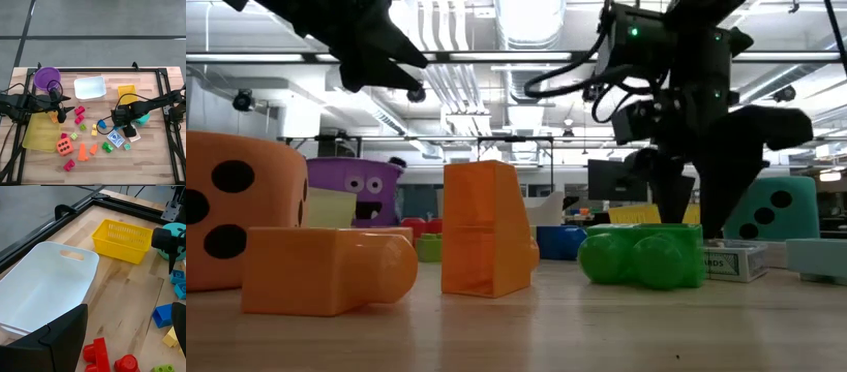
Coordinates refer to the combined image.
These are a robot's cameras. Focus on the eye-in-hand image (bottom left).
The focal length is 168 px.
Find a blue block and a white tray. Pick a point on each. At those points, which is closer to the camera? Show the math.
Blue block: pixel (163, 314), depth ~ 32.2 cm
White tray: pixel (41, 289), depth ~ 37.1 cm
Comparison: 32.2 < 37.1
Answer: blue block
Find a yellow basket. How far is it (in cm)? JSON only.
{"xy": [122, 239], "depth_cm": 52.4}
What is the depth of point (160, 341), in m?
0.318
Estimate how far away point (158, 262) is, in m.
0.478
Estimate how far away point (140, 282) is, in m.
0.419
